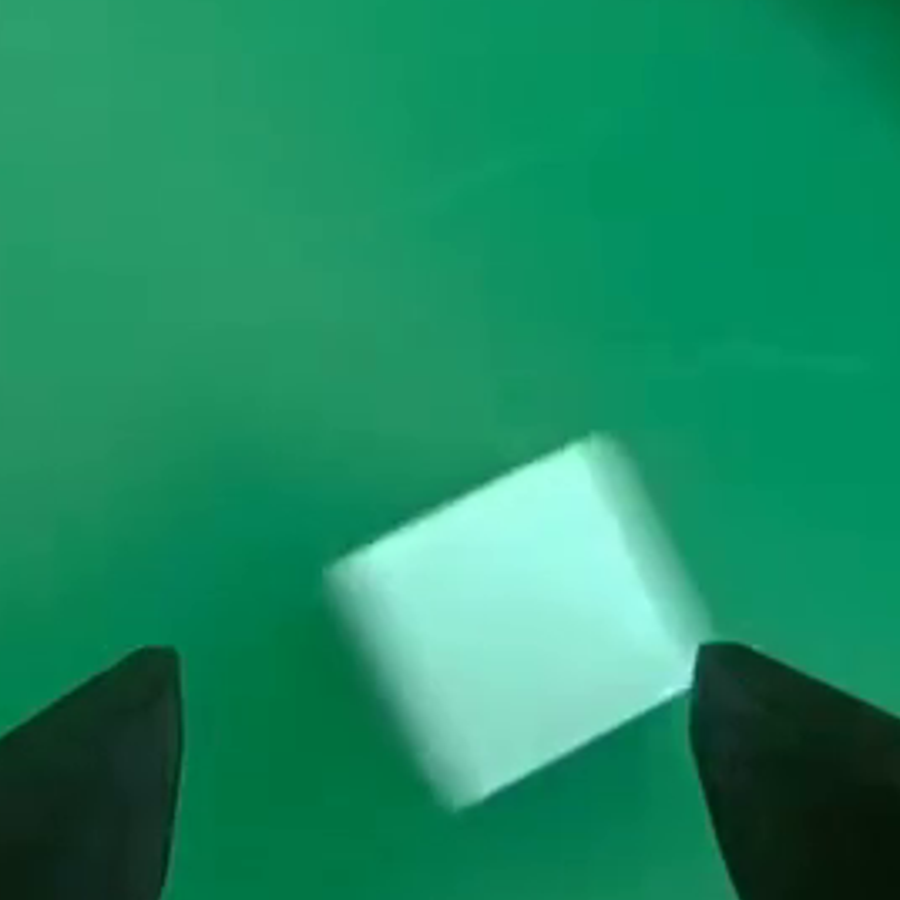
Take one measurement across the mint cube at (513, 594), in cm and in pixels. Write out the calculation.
Actual size ≈ 3.0 cm
Opposite edges: (461, 496), (590, 739)
Apparent size = √((590 − 461)² + (739 − 496)²) = 275 px
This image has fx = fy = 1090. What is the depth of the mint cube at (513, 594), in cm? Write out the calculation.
Depth = focal length × actual size / apparent size = 1090 × 3.0 / 275 = 11.9 cm
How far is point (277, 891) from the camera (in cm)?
14.0
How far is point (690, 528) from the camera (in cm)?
14.9
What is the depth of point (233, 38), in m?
0.149
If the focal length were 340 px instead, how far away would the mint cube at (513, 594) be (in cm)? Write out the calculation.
Depth = focal length × actual size / apparent size = 340 × 3.0 / 275 = 3.7 cm
